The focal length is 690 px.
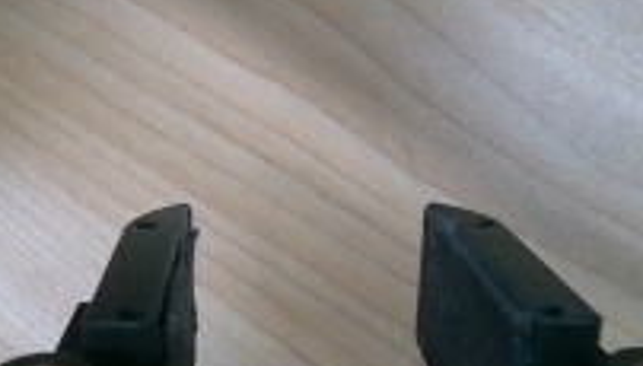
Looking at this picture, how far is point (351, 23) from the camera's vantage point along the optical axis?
0.149 metres

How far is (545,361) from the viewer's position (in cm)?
7.1

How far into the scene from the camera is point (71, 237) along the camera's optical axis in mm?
144

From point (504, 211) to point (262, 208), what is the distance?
0.164 feet

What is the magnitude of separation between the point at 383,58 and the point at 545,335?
8.9cm

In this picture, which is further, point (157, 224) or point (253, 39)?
point (253, 39)

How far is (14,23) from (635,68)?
0.433 feet

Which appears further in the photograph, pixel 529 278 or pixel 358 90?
pixel 358 90

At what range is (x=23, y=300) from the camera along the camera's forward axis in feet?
0.470

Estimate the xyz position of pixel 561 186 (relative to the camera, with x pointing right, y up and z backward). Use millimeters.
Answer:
(49, -1, -148)

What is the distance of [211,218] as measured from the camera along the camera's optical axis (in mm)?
146

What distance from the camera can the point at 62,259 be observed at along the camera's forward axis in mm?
144

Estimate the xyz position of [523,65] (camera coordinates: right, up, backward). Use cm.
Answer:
(4.1, 2.4, -14.9)

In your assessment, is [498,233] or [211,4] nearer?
[498,233]

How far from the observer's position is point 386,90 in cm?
14.8

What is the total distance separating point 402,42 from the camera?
149mm

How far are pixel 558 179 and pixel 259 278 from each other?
2.56 inches

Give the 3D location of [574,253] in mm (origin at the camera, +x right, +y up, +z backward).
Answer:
(51, -15, -147)

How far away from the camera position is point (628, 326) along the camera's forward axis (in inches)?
5.76

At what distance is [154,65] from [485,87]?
0.070m

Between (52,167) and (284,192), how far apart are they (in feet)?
0.166
